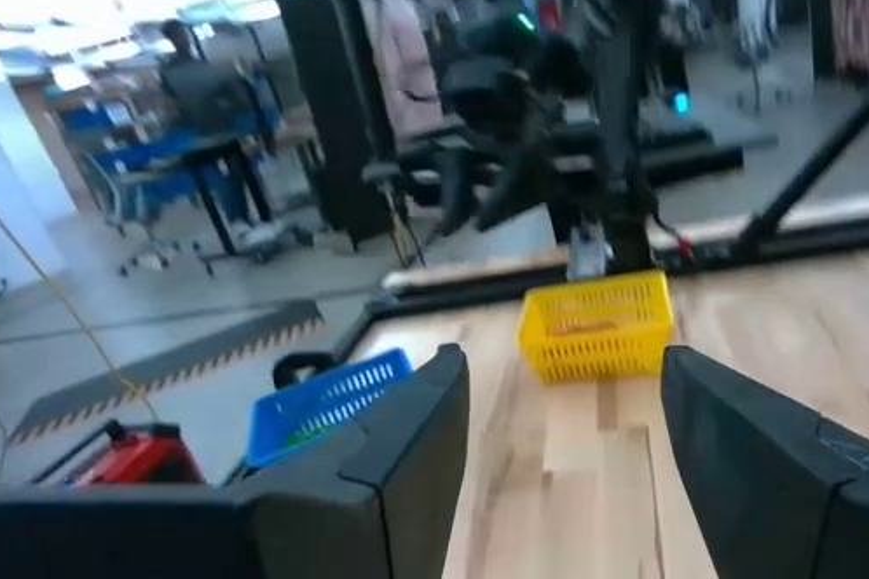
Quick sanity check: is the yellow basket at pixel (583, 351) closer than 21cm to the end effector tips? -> Nope.
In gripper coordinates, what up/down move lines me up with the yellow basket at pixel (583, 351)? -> Down by 20.1cm.
